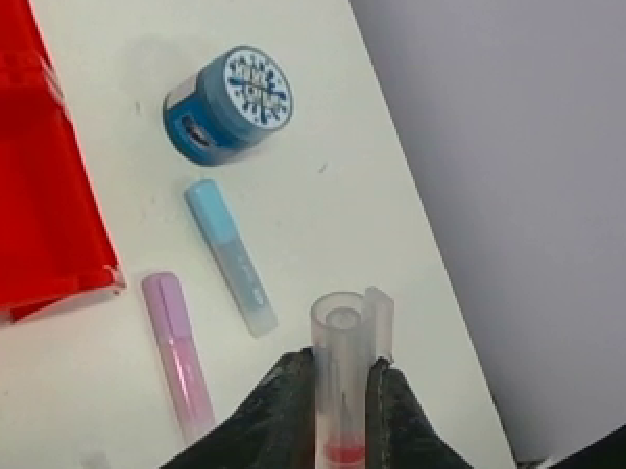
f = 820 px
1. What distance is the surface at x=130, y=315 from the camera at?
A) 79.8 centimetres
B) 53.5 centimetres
B) 53.5 centimetres
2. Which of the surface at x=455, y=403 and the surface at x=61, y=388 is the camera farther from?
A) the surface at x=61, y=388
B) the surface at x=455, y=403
B) the surface at x=455, y=403
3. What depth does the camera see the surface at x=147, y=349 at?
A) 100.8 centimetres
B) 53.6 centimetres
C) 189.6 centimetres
B) 53.6 centimetres
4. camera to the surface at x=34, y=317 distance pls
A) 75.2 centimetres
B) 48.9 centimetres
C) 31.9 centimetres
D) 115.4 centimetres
B) 48.9 centimetres
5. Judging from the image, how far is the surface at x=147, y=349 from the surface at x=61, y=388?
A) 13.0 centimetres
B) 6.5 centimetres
B) 6.5 centimetres
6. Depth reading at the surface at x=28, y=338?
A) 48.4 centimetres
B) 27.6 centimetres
A) 48.4 centimetres
